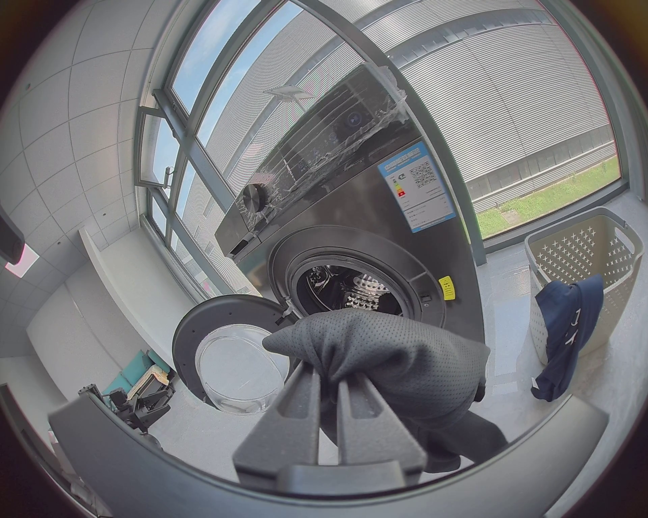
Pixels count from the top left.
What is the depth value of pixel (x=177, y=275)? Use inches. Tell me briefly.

116.1 inches, roughly.

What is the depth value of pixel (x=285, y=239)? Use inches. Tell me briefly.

14.6 inches, roughly.

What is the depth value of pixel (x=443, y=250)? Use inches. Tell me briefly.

9.2 inches, roughly.

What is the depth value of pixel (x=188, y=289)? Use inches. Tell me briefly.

119.4 inches, roughly.

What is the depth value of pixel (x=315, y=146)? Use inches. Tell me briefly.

8.9 inches, roughly.

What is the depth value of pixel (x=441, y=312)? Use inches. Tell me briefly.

11.6 inches, roughly.

